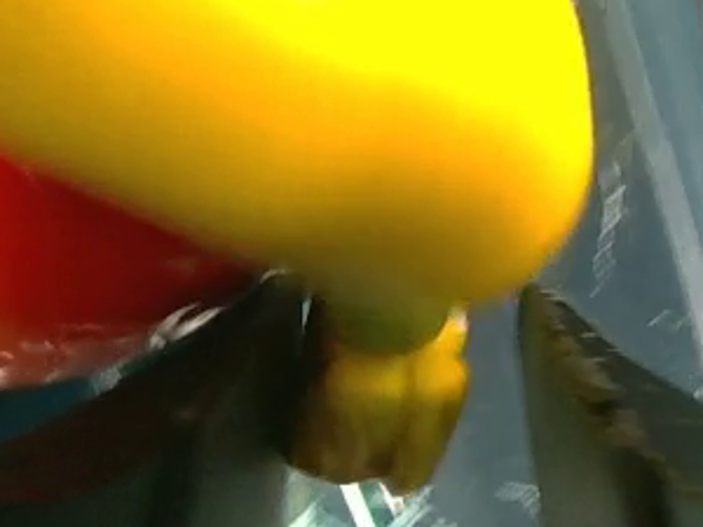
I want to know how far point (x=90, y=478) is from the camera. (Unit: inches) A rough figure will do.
3 inches.
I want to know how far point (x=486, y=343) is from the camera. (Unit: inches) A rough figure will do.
8 inches.
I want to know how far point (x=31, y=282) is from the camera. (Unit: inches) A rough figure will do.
4 inches.
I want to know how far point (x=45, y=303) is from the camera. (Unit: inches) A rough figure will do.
4 inches.
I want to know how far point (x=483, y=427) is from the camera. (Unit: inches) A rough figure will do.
8 inches.
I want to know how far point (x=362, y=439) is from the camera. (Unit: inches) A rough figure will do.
5 inches.
